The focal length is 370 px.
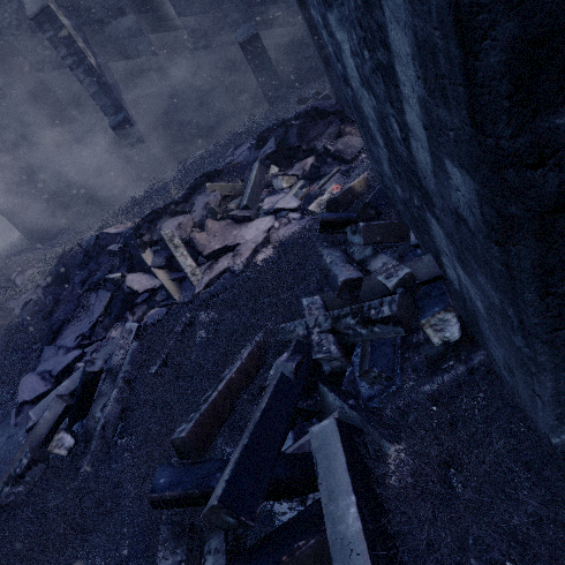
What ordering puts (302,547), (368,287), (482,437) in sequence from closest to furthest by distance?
(302,547), (482,437), (368,287)

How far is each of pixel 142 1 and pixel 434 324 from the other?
12.9m

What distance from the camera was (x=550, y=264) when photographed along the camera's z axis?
1.05 m

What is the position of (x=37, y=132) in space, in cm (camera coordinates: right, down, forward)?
(-788, -481, 1215)

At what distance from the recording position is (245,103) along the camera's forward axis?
1213cm

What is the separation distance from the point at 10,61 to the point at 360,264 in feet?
44.4

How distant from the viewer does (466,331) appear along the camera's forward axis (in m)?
2.43

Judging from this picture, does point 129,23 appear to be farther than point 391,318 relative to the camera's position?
Yes

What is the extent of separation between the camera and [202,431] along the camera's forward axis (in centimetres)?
244

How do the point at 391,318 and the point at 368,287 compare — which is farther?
the point at 368,287

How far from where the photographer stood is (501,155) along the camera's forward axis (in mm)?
863

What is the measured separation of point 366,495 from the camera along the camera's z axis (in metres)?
1.77

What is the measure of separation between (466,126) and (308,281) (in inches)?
105

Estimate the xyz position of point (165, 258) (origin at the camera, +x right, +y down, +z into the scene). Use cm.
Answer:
(-179, -35, 567)

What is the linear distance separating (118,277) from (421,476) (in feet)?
17.2

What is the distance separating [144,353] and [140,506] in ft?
5.18

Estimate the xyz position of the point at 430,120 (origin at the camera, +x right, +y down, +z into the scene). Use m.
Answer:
(0.51, -0.55, 1.28)

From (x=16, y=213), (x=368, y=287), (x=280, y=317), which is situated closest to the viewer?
(x=368, y=287)

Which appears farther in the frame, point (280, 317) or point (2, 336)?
point (2, 336)

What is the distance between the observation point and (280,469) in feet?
7.44

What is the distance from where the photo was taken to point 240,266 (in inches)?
186

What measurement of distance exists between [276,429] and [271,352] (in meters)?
0.94

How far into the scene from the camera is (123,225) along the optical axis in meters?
8.41
